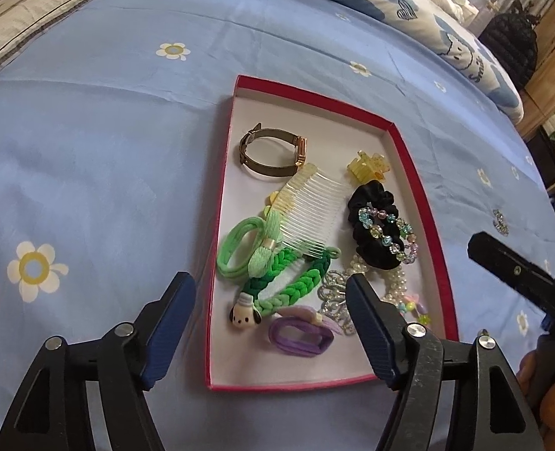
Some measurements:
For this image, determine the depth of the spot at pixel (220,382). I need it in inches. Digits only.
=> 5.6
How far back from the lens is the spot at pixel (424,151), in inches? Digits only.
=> 13.8
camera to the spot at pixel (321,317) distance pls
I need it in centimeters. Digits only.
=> 15.9
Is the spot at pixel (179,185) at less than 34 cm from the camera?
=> yes
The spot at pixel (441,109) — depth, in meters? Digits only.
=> 0.464
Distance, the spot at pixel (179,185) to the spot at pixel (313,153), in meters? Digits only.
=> 0.139
